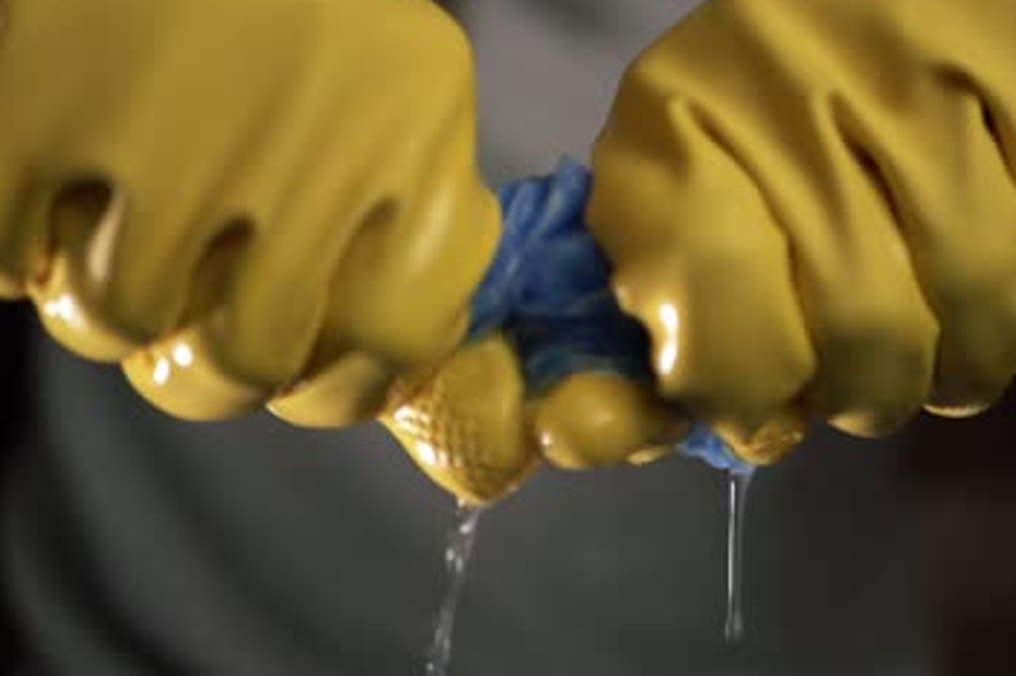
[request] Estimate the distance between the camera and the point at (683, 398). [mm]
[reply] around 522 millimeters
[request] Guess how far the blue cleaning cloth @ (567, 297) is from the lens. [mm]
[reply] around 537 millimeters
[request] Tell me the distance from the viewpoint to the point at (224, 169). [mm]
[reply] around 502 millimeters
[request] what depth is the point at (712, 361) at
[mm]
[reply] around 518 millimeters
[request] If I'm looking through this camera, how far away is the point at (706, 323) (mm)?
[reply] around 516 millimeters
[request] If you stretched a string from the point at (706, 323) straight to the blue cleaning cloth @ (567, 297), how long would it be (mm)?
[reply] around 34 millimeters
